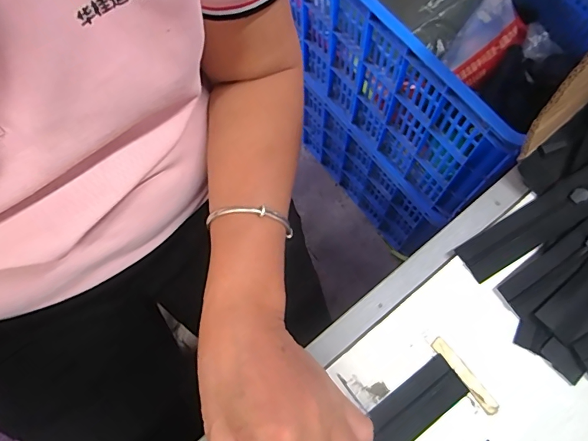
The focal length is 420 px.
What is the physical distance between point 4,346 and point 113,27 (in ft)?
1.196

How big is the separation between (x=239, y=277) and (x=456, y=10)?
0.675 meters

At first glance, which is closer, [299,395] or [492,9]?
[299,395]

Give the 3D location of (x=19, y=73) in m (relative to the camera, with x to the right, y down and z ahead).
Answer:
(-0.124, -0.067, 0.203)

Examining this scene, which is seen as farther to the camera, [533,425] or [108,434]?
[108,434]

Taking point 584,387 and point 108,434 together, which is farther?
point 108,434

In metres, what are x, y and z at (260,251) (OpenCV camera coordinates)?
(-0.022, 0.021, 0.291)

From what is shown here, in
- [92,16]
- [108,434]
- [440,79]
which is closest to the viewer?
[92,16]

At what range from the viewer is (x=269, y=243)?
0.300 meters

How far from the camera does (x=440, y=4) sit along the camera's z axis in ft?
2.296

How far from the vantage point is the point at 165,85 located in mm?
249

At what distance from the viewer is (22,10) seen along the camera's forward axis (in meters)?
0.184

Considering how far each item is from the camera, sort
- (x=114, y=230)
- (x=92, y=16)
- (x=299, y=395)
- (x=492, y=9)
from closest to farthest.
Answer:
(x=92, y=16)
(x=299, y=395)
(x=114, y=230)
(x=492, y=9)

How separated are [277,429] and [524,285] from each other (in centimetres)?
20.4

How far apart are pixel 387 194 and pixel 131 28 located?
779 mm

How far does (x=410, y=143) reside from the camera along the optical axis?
28.96 inches

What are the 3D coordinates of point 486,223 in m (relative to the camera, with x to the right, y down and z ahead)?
(0.157, 0.002, 0.334)

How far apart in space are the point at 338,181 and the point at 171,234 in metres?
0.791

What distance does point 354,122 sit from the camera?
865 mm

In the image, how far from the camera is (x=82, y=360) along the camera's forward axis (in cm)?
46.4

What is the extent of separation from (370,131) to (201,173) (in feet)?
1.806

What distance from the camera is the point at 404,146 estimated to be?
74.2cm

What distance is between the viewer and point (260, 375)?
0.773ft
